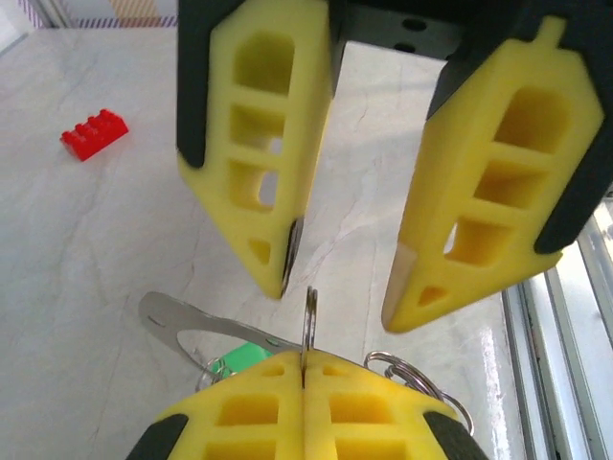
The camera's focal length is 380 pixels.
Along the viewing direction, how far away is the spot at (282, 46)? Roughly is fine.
67mm.

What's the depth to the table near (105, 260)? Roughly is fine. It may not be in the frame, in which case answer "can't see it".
321mm.

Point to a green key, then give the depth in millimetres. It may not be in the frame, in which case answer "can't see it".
(245, 357), 255mm

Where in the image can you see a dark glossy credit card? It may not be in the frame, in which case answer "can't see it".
can't see it

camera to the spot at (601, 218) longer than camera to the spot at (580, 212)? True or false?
True.

